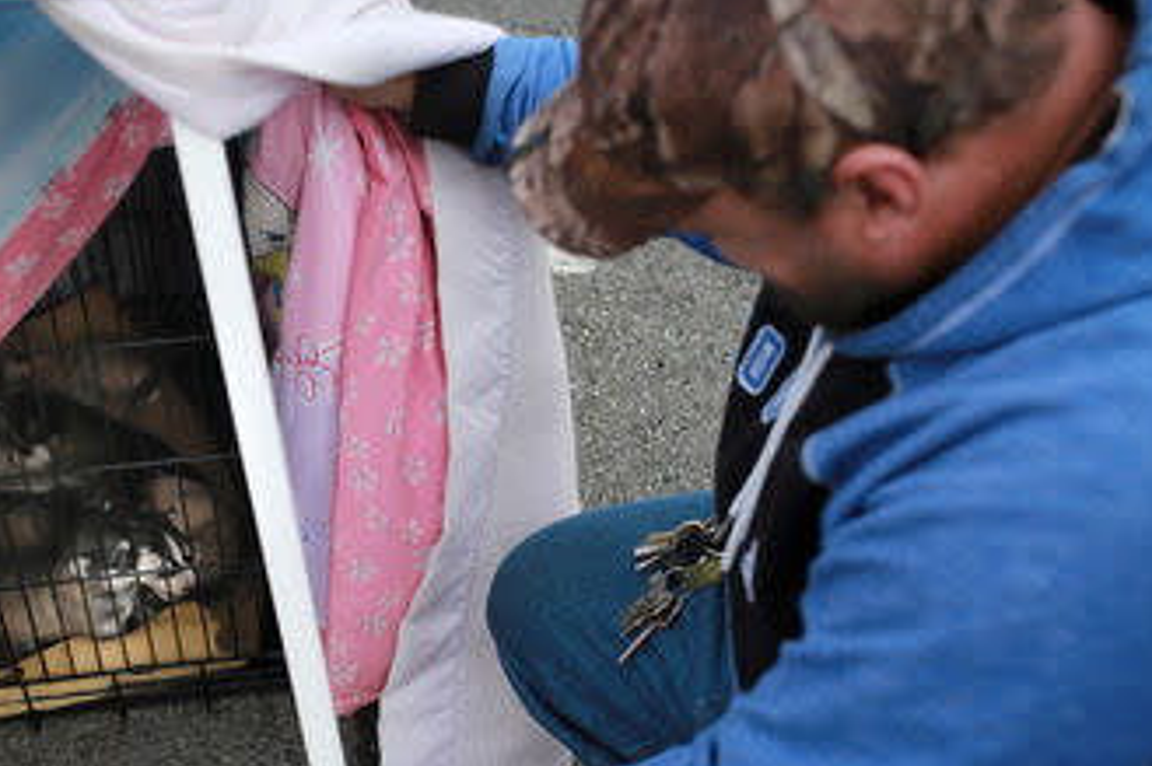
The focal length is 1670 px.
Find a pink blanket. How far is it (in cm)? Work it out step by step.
Position in the image: (355, 369)
Edge pixels: (320, 89), (376, 697)
Size in the image = sqrt((376 - 320)**2 + (697 - 89)**2) = 611 px
Real size ~ 59.3 cm
Depth = focal length * real size / size in the image = 1670 * 59.3 / 611 = 162.1 cm
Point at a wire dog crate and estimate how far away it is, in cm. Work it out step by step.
Position in the image: (110, 487)
Edge pixels: (96, 697), (159, 152)
Size in the image = sqrt((159 - 96)**2 + (697 - 152)**2) = 549 px
Real size ~ 63.4 cm
Depth = focal length * real size / size in the image = 1670 * 63.4 / 549 = 192.9 cm
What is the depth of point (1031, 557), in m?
1.074
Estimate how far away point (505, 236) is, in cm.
159.1
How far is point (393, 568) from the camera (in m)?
1.708
